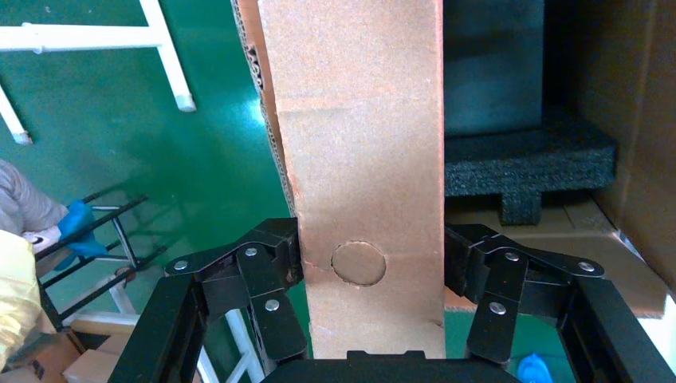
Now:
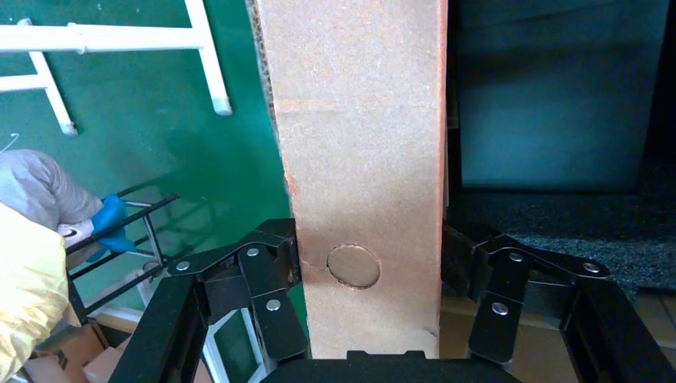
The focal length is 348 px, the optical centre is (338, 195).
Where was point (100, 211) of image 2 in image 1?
[65, 217]
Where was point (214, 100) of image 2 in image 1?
[177, 97]
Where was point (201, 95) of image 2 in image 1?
[161, 94]
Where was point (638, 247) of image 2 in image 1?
[537, 160]
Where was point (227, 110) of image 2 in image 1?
[191, 106]
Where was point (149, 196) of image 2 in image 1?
[116, 200]
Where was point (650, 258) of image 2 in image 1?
[545, 168]
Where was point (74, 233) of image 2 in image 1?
[40, 240]
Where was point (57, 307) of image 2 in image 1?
[30, 314]
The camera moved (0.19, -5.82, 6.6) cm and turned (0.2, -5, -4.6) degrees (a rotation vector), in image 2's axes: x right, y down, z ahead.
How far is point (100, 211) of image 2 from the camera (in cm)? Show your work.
Match in image 1: (65, 217)
Lens distortion: small
Without the rotation = (65, 217) rotated by (-0.2, 5, 4.6) degrees = (110, 197)
Parallax in y = 197 − 211 = -14 px
Pixels from centre = 197 − 195 = 2 px
Depth = (focal length × move down − pixels from centre × move ahead) ÷ parallax = (348 × (-5.82) − 2 × 6.6) ÷ (-14) = (-2025.36 − 13.2) ÷ (-14) = -2038.56 ÷ (-14) = 145.6 cm
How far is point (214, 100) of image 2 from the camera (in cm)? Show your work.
Match in image 1: (177, 97)
Lens distortion: small
Without the rotation = (177, 97) rotated by (-0.2, 5, 4.6) degrees = (221, 91)
Parallax in y = 91 − 100 = -9 px, too small to triangulate
Depth by eye ≈ 141.0 cm
